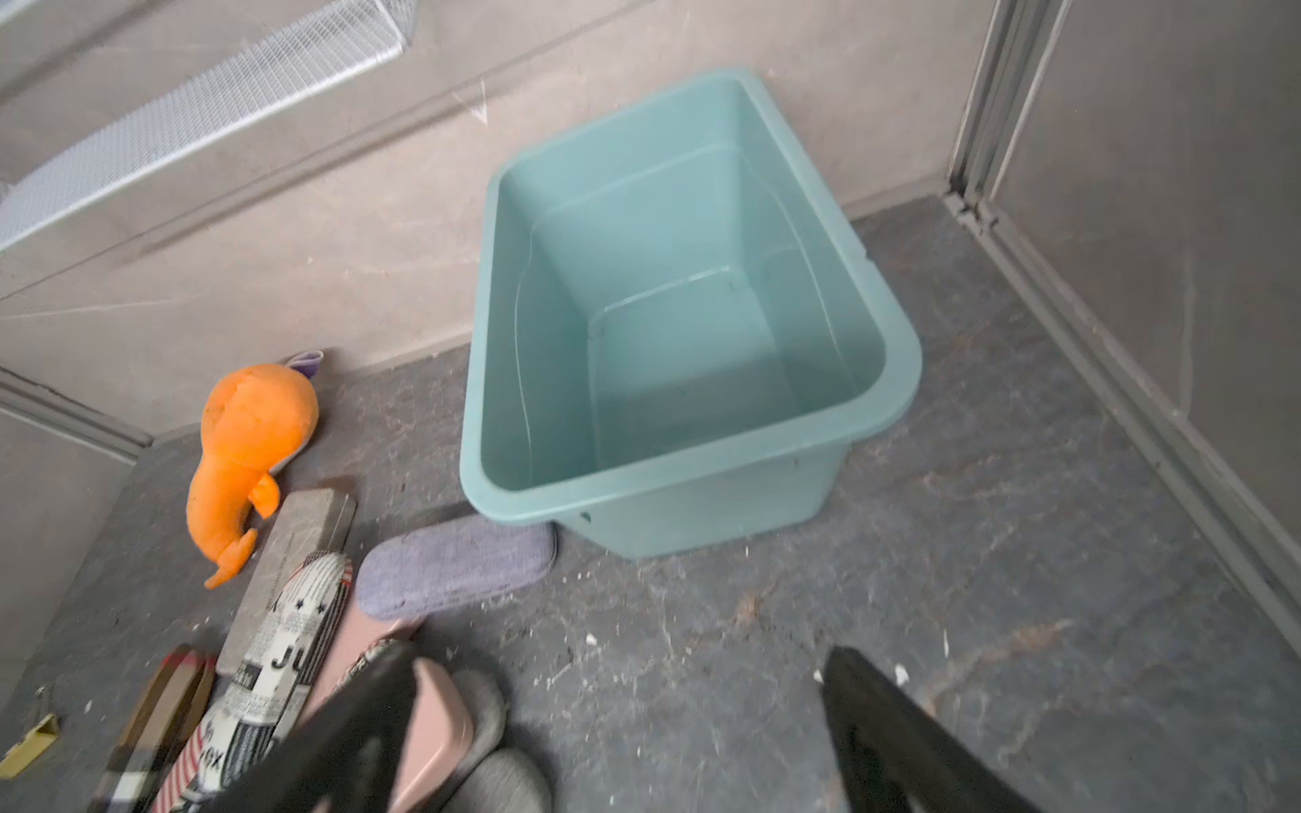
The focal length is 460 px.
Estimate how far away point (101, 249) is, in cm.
47.5
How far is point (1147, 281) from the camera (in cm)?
34.7
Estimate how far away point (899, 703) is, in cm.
7.4
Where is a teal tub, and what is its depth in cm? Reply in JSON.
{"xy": [693, 348], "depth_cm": 45.2}
